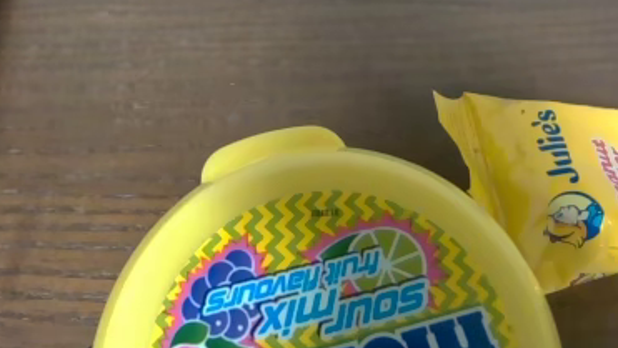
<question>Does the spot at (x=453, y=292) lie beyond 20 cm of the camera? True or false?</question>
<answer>False</answer>
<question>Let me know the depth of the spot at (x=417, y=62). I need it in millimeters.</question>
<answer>191 mm</answer>
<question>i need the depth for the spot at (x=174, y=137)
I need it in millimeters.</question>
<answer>175 mm</answer>
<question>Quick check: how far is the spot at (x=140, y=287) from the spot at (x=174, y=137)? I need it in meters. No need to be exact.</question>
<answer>0.11 m</answer>
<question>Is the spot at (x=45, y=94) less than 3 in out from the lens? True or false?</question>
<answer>False</answer>
